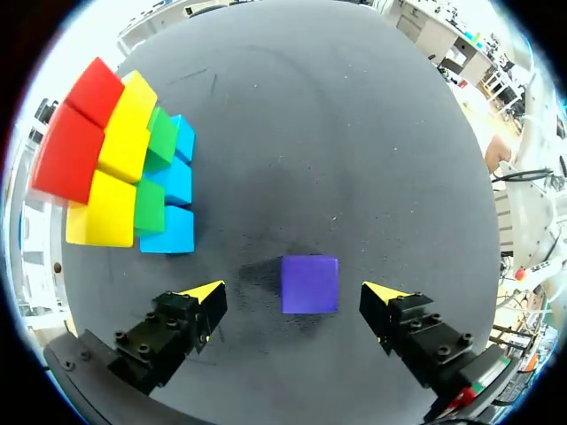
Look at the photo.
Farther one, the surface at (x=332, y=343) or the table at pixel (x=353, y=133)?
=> The table at pixel (x=353, y=133) is more distant.
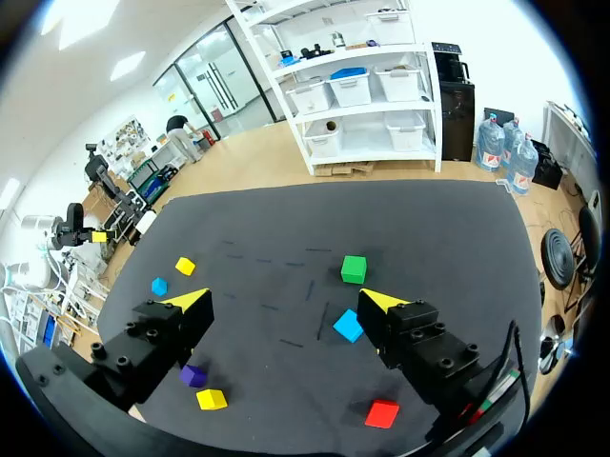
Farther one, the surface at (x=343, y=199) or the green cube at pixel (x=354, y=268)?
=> The surface at (x=343, y=199) is more distant.
